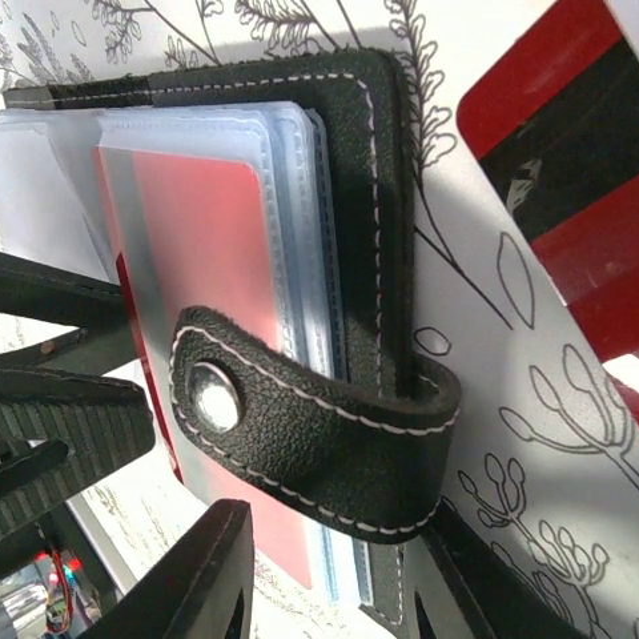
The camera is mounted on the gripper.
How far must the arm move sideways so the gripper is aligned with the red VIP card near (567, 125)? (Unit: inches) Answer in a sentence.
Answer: Taken left-right from the claw, the red VIP card near (567, 125) is located 0.9 inches to the right.
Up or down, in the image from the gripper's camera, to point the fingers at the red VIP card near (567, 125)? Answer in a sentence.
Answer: Going by the hand-eye camera, the hand must shift toward the red VIP card near (567, 125) up.
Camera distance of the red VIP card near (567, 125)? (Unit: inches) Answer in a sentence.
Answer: In this image, the depth of the red VIP card near (567, 125) is roughly 2.2 inches.
